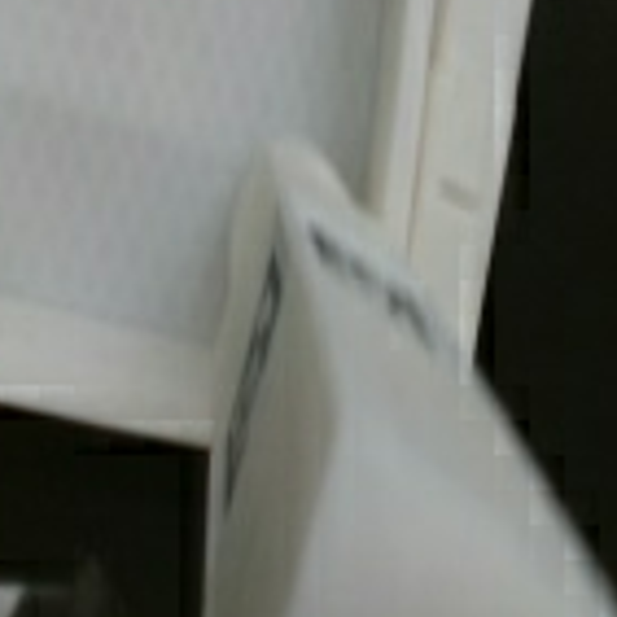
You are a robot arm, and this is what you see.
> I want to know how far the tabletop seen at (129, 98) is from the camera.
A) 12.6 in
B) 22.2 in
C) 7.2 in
C
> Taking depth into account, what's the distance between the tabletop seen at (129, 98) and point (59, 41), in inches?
0.7 in
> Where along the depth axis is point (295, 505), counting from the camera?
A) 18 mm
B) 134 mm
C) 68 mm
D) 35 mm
C
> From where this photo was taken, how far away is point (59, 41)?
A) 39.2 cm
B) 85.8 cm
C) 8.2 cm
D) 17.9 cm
D
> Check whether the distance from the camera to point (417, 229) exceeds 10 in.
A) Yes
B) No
B
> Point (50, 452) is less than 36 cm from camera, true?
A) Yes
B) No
A
